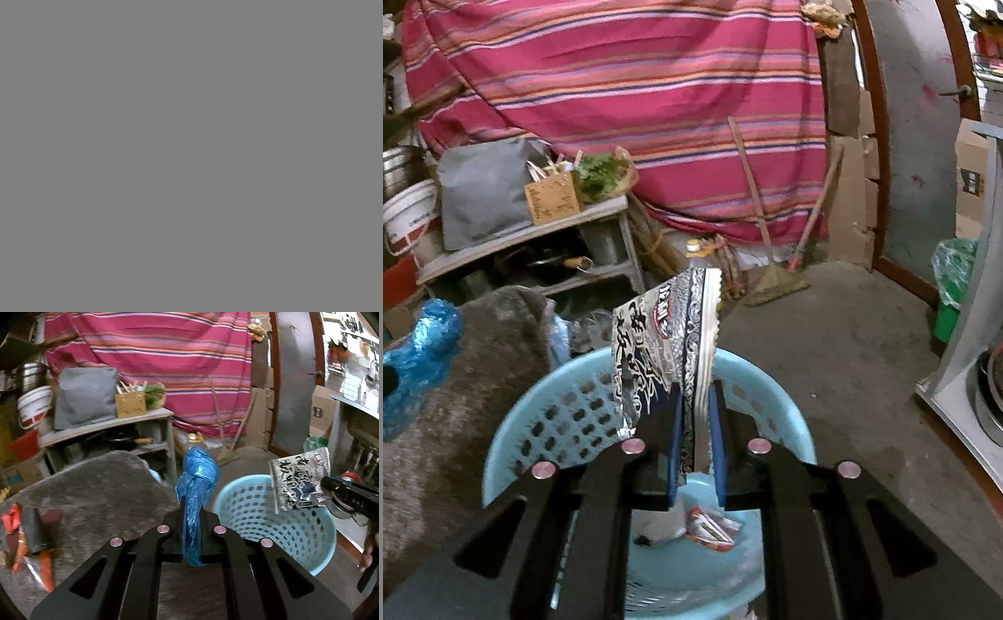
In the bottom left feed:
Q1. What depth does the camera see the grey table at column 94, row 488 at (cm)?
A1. About 30.0 cm.

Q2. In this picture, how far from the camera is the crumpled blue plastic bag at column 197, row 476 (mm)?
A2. The crumpled blue plastic bag at column 197, row 476 sits about 142 mm away.

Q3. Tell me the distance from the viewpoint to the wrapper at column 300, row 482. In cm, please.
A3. Estimated at 19.7 cm.

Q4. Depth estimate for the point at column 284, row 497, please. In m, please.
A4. About 0.214 m from the camera.

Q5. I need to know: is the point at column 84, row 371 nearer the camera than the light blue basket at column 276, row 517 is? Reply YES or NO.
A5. NO

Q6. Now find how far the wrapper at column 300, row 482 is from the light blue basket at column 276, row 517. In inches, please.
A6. About 7.1 in.

